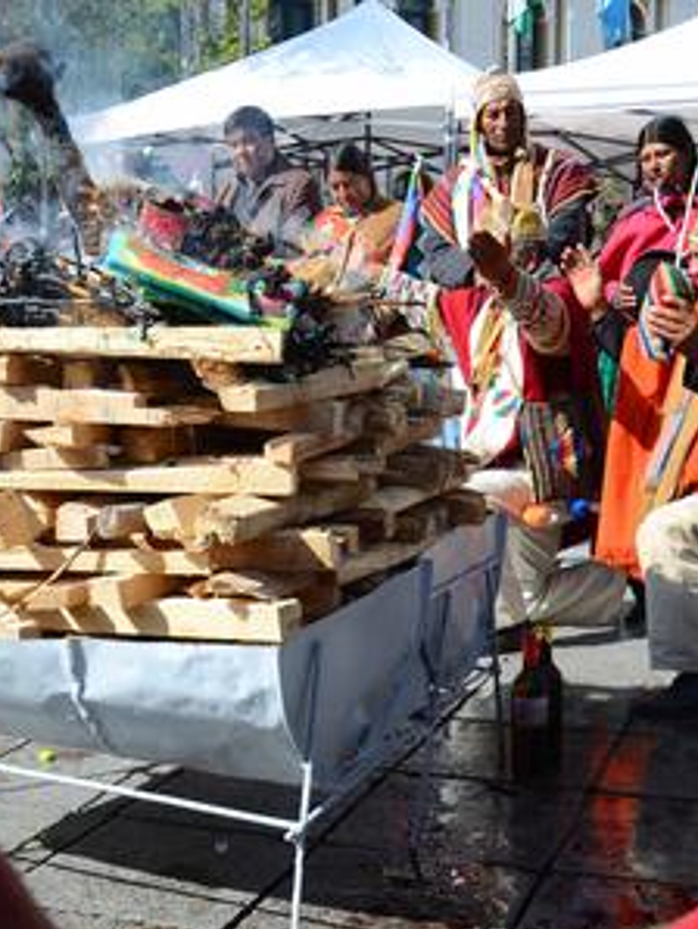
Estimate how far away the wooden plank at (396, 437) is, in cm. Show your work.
Edges: (357, 445), (444, 418)
Real size ~ 25.1 cm
Apparent size = sqrt((444 - 357)**2 + (445 - 418)**2) = 91 px
Focal length ~ 1450 px
Distance from the camera = focal length * real size / apparent size = 1450 * 25.1 / 91 = 399.9 cm
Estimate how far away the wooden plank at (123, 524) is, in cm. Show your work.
Edges: (91, 523), (146, 523)
Real size ~ 12.3 cm
Apparent size = 146 - 91 = 55 px
Distance from the camera = focal length * real size / apparent size = 1450 * 12.3 / 55 = 324.3 cm
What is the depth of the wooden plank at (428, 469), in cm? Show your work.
Edges: (386, 462), (467, 476)
Real size ~ 23.2 cm
Apparent size = sqrt((467 - 386)**2 + (476 - 462)**2) = 82 px
Distance from the camera = focal length * real size / apparent size = 1450 * 23.2 / 82 = 410.2 cm
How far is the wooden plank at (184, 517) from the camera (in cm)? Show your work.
Edges: (143, 510), (207, 510)
Real size ~ 14.1 cm
Apparent size = 207 - 143 = 64 px
Distance from the camera = focal length * real size / apparent size = 1450 * 14.1 / 64 = 319.5 cm
